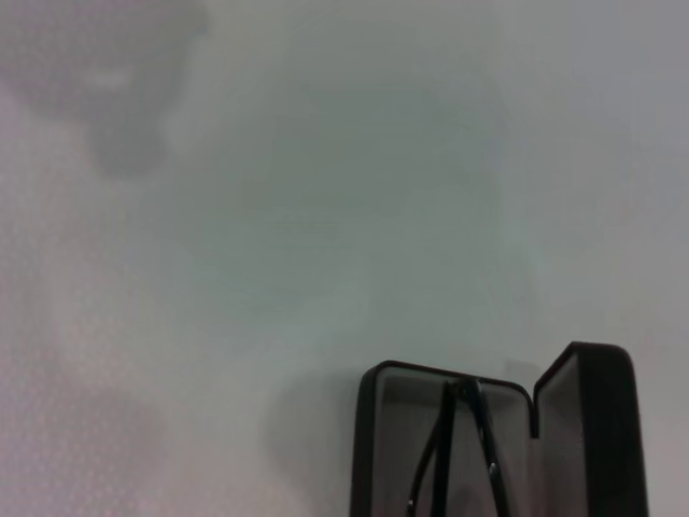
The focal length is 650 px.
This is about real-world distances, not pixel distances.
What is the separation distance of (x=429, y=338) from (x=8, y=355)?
0.151 metres

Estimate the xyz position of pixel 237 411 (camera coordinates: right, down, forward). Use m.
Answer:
(-0.039, 0.052, 0.225)

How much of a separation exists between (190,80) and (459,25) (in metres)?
0.148

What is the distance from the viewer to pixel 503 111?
0.327 m

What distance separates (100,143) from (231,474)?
4.95 inches

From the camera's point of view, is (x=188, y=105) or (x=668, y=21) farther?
(x=668, y=21)

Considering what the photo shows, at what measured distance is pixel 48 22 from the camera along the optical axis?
245mm

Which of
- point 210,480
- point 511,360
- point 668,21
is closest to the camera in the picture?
point 210,480

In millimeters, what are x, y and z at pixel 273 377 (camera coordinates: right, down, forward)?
(-28, 42, 234)

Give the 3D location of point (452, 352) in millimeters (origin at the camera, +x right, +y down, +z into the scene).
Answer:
(41, 38, 267)

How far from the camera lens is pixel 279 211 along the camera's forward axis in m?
0.258

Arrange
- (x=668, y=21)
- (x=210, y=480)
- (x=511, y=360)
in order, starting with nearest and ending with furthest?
1. (x=210, y=480)
2. (x=511, y=360)
3. (x=668, y=21)

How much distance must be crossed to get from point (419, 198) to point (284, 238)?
6.8 centimetres

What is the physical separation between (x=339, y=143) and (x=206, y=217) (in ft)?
0.231

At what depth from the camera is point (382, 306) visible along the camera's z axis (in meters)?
0.262

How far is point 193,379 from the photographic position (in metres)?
0.223

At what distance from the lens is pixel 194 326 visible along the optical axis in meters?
0.229

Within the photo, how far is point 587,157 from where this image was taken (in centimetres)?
34.0

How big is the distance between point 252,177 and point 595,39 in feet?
0.761

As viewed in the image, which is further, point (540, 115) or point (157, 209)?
point (540, 115)

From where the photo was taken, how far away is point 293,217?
26.0 cm

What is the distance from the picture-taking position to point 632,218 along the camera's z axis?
0.338 meters
